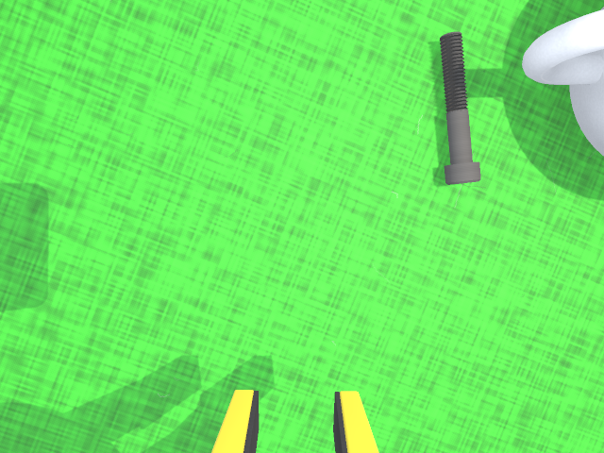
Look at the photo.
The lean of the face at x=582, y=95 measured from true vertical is 12°.
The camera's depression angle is 84°.
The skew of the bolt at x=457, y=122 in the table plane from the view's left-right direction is 84°.
